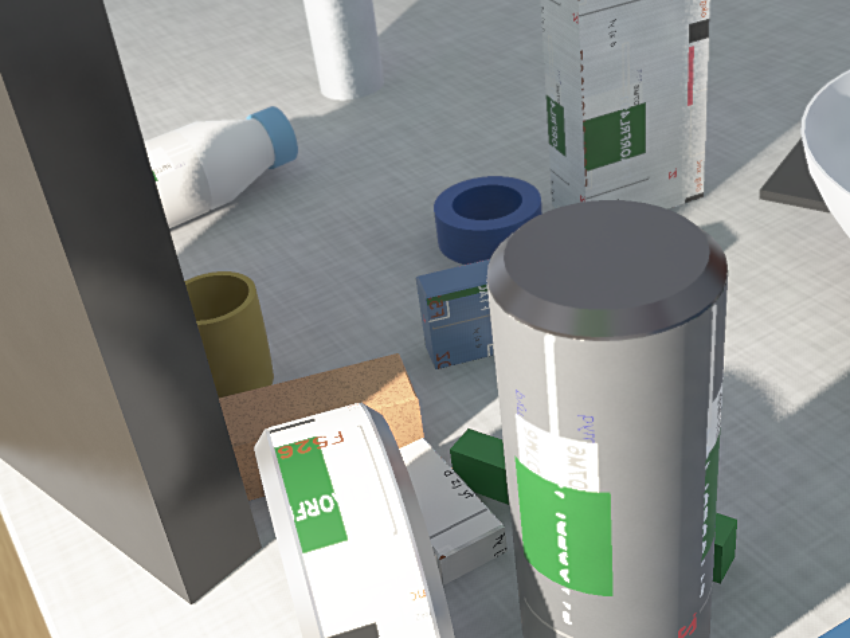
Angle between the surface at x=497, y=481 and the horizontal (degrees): 90
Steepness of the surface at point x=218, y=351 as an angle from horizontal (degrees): 89
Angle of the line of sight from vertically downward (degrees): 55
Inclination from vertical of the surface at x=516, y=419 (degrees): 0
